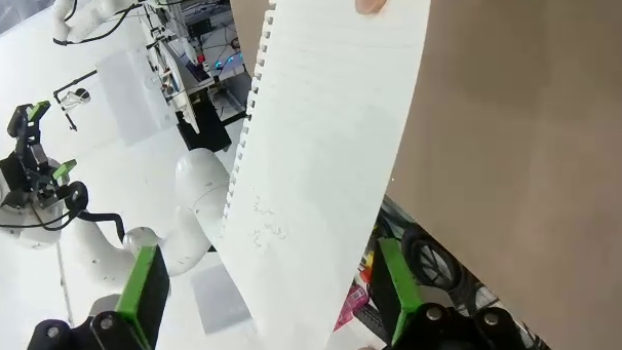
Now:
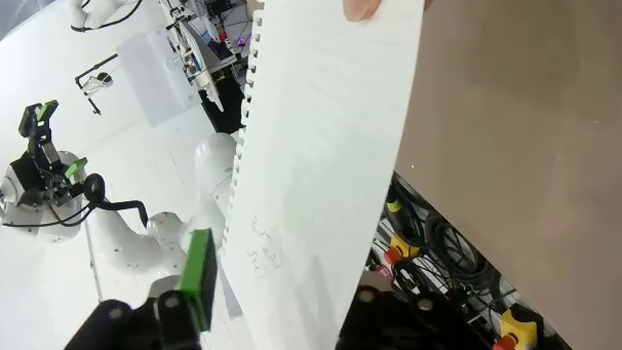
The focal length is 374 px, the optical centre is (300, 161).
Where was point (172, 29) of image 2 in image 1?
[152, 48]
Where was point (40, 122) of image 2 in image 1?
[30, 123]
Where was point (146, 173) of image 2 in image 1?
[119, 193]
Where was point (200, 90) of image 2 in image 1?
[177, 111]
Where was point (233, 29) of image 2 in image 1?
[211, 52]
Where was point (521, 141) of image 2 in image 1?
[500, 149]
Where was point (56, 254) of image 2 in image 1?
[27, 270]
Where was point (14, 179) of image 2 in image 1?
[1, 177]
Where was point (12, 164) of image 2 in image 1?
[0, 163]
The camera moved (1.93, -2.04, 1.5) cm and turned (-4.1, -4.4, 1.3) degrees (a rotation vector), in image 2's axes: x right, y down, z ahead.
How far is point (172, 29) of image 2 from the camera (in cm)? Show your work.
Same point in image 1: (152, 48)
Lens distortion: too large to triangulate
Depth by eye ≈ 236.2 cm
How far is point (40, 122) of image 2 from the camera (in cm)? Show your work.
Same point in image 1: (30, 123)
Lens distortion: too large to triangulate
Depth by eye ≈ 43.8 cm
